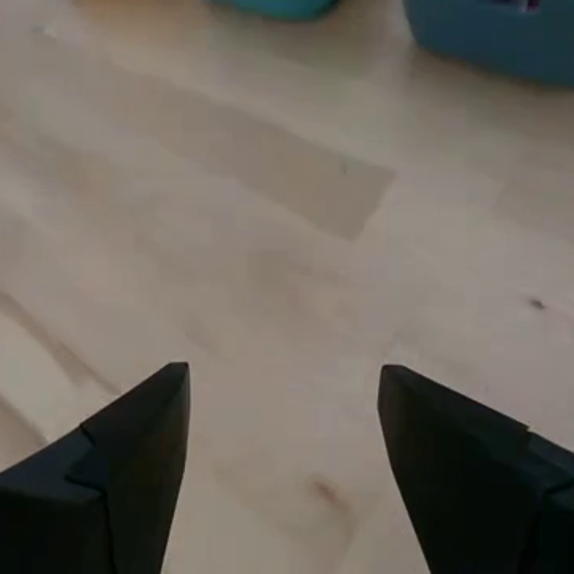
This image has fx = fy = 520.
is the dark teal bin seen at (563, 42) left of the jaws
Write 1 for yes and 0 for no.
0
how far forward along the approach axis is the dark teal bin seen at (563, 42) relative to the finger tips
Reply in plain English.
About 17.2cm along the axis.
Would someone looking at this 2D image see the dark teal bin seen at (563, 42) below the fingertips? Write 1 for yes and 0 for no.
0.
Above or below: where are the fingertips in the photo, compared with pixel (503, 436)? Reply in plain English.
In the photo, the fingertips are above pixel (503, 436).
